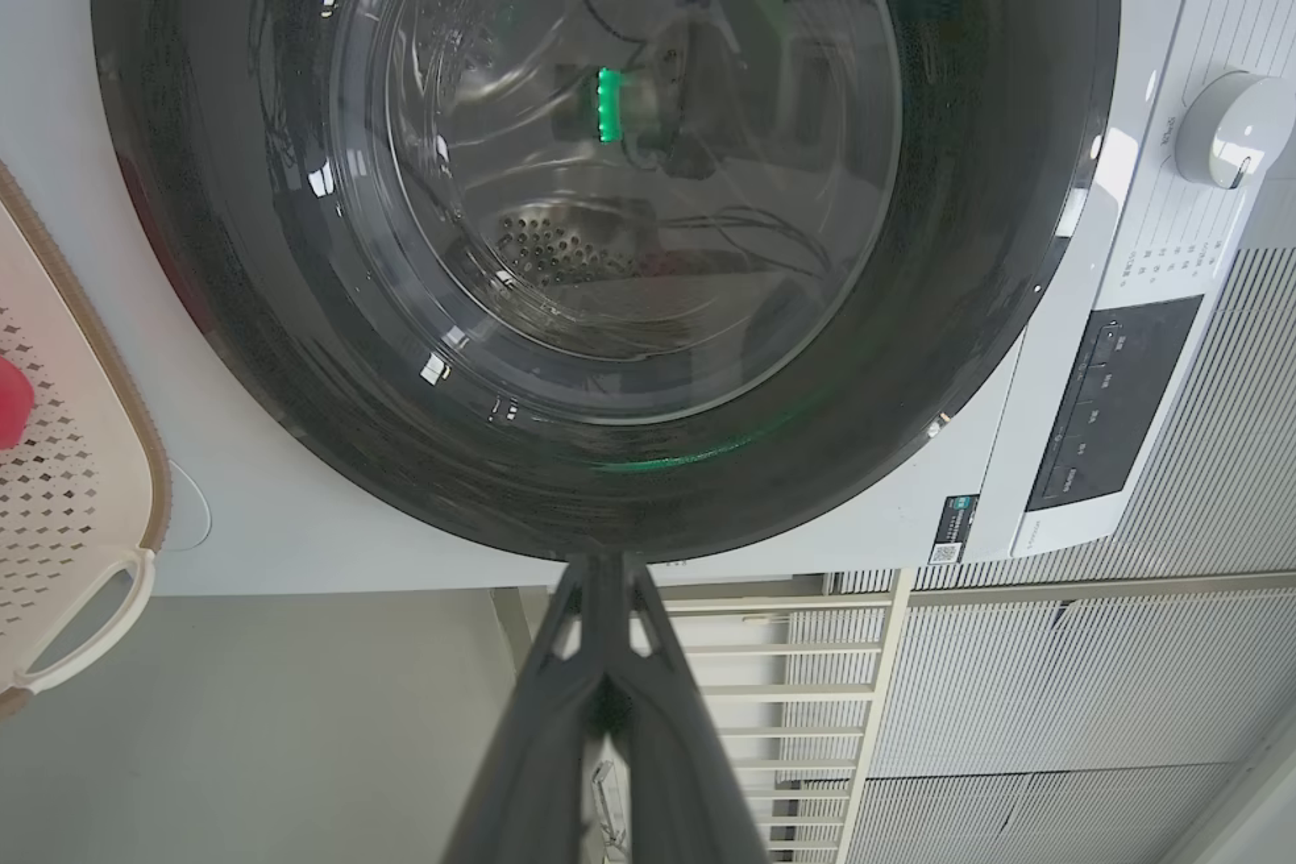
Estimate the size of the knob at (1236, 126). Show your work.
Physical size ≈ 5.8 cm
Endpoints: (1221, 188), (1249, 74)
Size in the image = √((1249 - 1221)² + (188 - 74)²) = 117 px
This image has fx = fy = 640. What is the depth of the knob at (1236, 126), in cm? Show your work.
Depth = focal length × physical size / size in the image = 640 × 5.8 / 117 = 31.7 cm
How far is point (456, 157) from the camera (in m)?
0.37
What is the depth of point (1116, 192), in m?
0.35
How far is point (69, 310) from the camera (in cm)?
37.8
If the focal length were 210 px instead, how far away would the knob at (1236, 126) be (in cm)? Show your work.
Depth = focal length × physical size / size in the image = 210 × 5.8 / 117 = 10.4 cm
